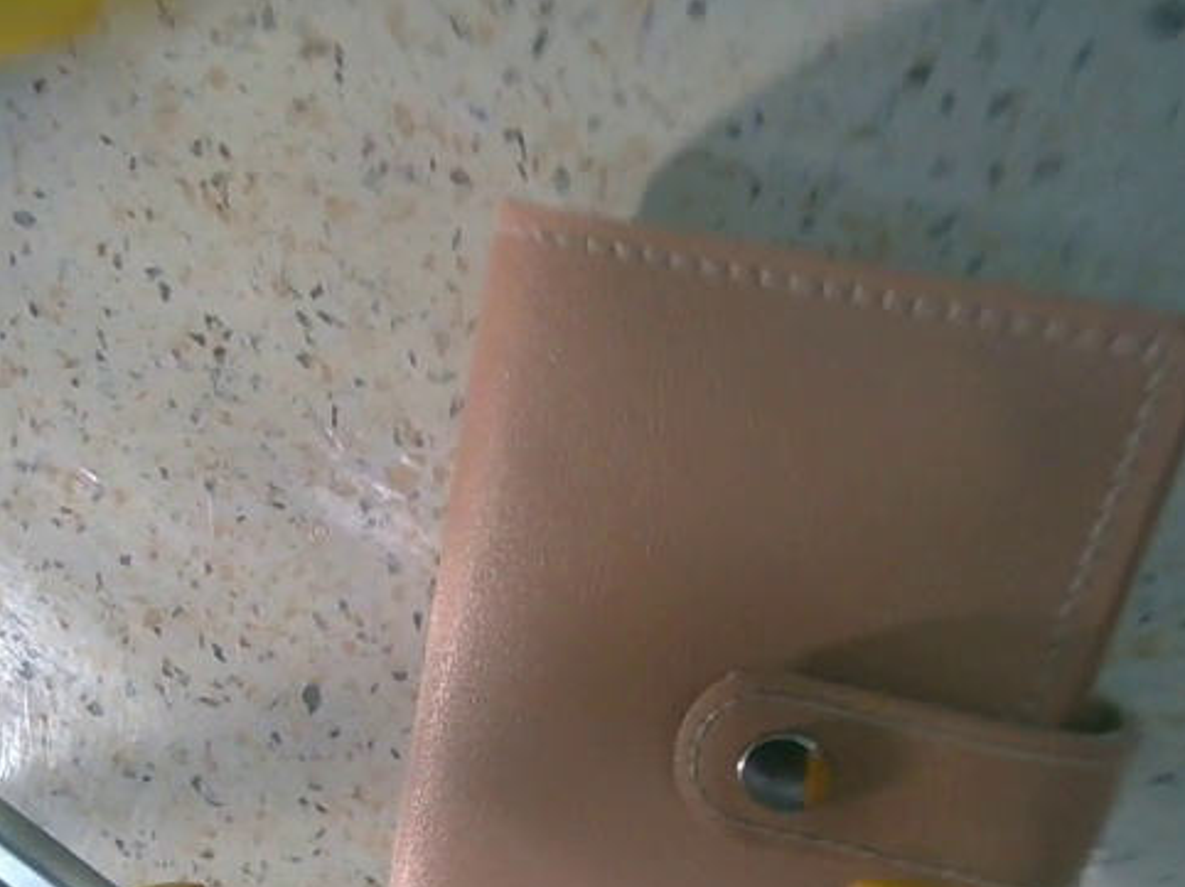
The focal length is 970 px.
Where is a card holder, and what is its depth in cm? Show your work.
Pixel: (795, 529)
Edge pixels: (429, 627), (1127, 746)
Span in the image = sqrt((1127 - 429)^2 + (746 - 627)^2) = 708 px
Actual span: about 7.9 cm
Distance = focal length * actual span / span in the image = 970 * 7.9 / 708 = 10.8 cm
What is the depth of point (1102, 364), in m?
0.090
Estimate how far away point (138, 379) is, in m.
0.153
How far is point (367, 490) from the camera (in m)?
0.142
